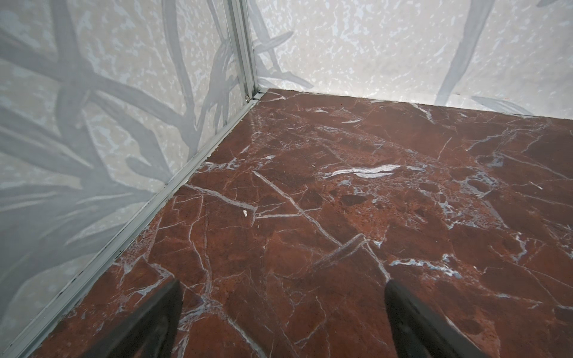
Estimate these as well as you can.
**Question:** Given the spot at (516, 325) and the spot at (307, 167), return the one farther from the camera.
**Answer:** The spot at (307, 167)

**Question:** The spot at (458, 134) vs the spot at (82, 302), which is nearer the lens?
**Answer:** The spot at (82, 302)

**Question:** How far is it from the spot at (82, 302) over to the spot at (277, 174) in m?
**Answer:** Approx. 0.218 m

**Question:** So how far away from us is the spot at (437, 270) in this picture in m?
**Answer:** Approx. 0.173 m

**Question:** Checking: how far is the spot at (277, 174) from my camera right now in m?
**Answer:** Approx. 0.264 m

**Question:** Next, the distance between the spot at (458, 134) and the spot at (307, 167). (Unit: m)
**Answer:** Approx. 0.230 m

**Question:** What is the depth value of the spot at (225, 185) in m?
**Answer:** Approx. 0.257 m

